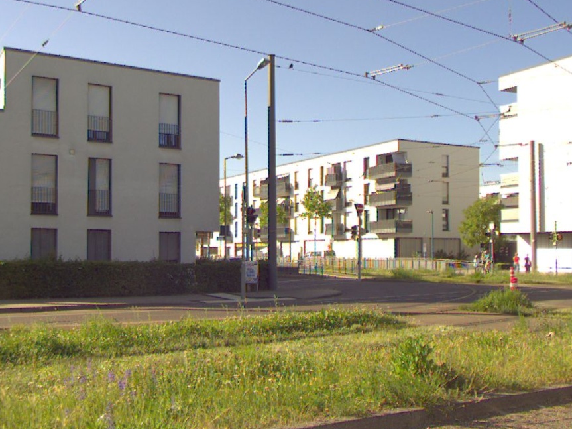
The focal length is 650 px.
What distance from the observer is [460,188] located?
7713cm

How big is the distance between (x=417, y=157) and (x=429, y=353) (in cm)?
6771

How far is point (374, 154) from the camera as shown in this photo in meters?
74.9

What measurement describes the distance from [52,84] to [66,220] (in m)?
5.21

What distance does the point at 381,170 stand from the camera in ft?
237

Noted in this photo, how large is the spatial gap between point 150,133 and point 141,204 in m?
2.96

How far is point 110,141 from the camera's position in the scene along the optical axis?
2633 cm

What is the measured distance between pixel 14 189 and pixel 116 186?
13.7 feet

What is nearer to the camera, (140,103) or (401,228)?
(140,103)

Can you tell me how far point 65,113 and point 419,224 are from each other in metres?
53.7

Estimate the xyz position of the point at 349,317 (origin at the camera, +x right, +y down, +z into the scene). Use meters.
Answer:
(1.14, 1.85, 12.25)

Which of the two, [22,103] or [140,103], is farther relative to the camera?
[140,103]

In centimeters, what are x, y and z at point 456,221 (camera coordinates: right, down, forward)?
(1620, 66, 6547)

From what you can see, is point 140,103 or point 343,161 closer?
point 140,103

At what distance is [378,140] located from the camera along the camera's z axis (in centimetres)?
7393

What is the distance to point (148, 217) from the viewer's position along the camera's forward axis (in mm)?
27289

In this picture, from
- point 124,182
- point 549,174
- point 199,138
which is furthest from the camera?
point 549,174

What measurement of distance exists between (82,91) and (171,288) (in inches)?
341

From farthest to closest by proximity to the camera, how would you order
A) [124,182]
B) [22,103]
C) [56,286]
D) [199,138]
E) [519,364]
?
[199,138]
[124,182]
[22,103]
[56,286]
[519,364]

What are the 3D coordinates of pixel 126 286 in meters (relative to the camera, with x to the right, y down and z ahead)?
(-5.65, 2.45, 22.51)

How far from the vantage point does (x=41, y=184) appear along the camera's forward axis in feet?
81.2

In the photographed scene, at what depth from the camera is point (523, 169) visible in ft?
188

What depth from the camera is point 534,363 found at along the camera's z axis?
23.2ft
